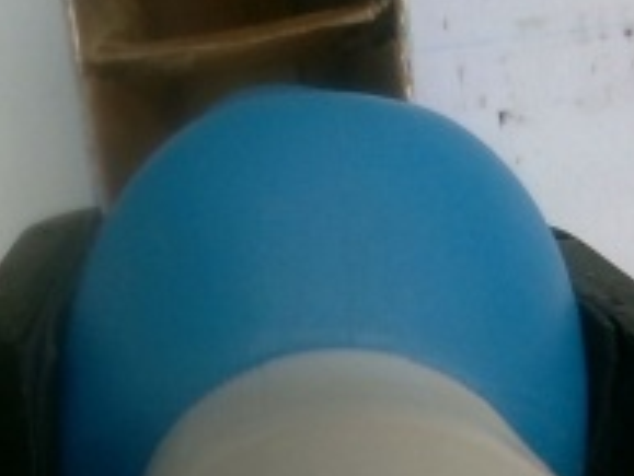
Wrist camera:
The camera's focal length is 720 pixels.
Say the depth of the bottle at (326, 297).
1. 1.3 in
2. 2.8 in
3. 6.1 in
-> 2
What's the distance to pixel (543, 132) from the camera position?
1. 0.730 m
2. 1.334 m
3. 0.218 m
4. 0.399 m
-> 4
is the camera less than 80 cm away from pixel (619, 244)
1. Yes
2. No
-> 1
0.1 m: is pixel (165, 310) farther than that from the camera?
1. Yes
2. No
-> 2
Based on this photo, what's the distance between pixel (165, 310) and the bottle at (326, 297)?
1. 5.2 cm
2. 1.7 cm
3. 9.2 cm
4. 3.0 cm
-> 2
